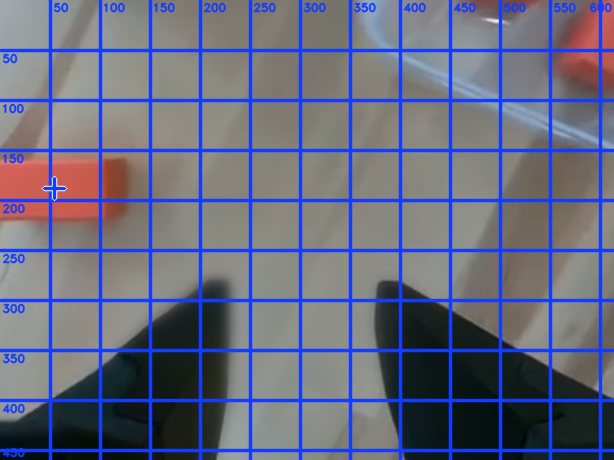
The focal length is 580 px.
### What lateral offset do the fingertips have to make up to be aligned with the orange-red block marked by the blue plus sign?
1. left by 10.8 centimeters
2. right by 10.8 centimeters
1

